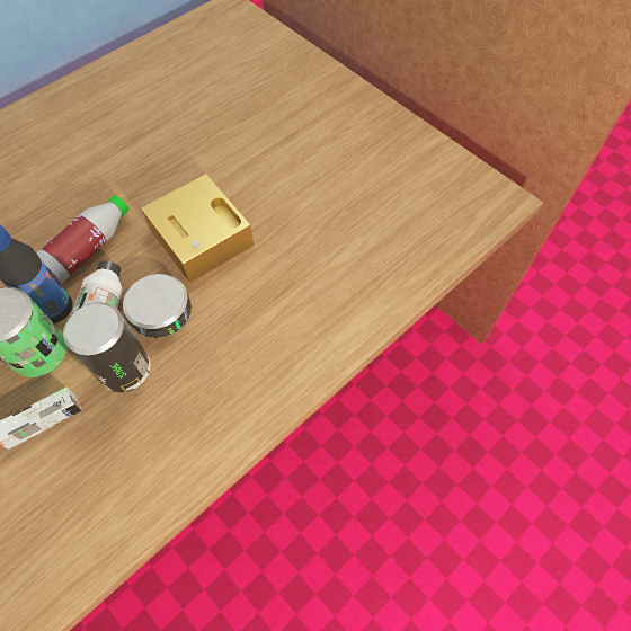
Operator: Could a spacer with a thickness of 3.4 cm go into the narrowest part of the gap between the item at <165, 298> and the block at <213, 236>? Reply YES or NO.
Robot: NO
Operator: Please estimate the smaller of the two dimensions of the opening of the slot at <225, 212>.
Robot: 2.2 cm
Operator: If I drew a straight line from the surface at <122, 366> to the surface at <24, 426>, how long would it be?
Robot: 13.8 cm
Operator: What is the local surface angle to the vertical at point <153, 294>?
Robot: 90°
